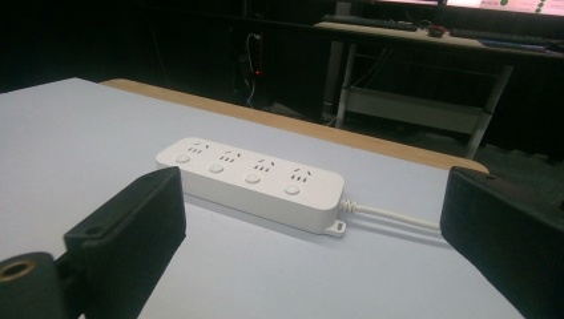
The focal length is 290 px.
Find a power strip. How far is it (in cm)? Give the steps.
Location: (274, 189)
Opposite edges: (158, 159), (338, 206)
Span in pixels = sqrt((338 - 158)^2 + (206 - 159)^2) = 186 px
True span ≈ 19.3 cm
Depth = focal length * true span / span in pixels = 290 * 19.3 / 186 = 30.1 cm
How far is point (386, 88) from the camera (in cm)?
209.6
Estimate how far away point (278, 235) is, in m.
0.271
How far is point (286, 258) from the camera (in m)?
0.248
